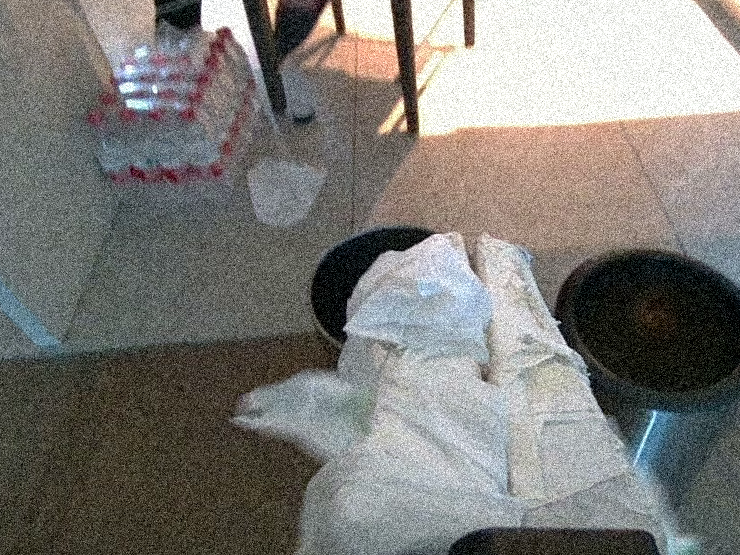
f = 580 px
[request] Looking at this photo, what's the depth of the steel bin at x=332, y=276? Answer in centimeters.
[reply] 71.3 cm
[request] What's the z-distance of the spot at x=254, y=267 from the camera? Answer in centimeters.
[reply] 112.2 cm
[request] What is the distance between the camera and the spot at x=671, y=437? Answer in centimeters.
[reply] 54.7 cm
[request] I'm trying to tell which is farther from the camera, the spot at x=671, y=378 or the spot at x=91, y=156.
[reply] the spot at x=91, y=156
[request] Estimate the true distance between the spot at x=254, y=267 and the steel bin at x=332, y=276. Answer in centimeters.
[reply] 44.5 cm
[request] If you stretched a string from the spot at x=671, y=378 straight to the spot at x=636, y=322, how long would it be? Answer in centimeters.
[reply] 7.1 cm
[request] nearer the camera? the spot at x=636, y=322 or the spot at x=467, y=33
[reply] the spot at x=636, y=322
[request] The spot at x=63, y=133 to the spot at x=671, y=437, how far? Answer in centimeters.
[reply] 110.8 cm
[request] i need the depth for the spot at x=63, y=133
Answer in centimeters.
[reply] 111.4 cm
